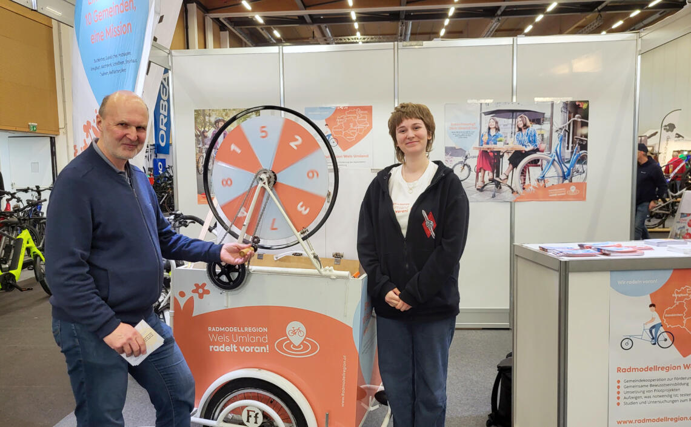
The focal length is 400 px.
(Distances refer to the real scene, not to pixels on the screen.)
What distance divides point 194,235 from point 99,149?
2.43 m

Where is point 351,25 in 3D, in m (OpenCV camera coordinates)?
(0.13, -3.78, 8.12)

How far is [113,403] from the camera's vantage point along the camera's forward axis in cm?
131

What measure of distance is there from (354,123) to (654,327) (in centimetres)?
248

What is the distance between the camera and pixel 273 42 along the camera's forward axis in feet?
29.5

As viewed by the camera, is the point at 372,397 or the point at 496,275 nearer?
the point at 372,397

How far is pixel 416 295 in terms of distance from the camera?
1494mm

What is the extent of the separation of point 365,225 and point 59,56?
710cm

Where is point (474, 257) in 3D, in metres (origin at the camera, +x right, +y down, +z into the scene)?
(1.10, 0.37, 3.44)

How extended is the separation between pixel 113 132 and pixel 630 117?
3.68 m

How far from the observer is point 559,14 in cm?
712

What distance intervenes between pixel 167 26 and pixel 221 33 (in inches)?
257

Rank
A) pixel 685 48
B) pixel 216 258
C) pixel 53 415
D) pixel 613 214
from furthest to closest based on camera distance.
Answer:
1. pixel 685 48
2. pixel 613 214
3. pixel 53 415
4. pixel 216 258

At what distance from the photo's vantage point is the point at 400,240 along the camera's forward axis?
5.15ft

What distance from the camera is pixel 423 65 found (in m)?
3.34

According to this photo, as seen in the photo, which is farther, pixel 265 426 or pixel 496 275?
pixel 496 275

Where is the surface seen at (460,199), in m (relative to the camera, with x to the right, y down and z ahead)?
(0.43, -0.05, 1.53)

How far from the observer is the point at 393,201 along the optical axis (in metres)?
1.63

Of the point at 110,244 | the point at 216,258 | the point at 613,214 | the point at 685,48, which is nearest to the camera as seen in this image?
the point at 110,244

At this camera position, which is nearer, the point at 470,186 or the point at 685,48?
the point at 470,186

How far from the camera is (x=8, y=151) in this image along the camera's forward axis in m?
6.68

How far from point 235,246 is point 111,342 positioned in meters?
0.55

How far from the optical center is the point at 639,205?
423cm
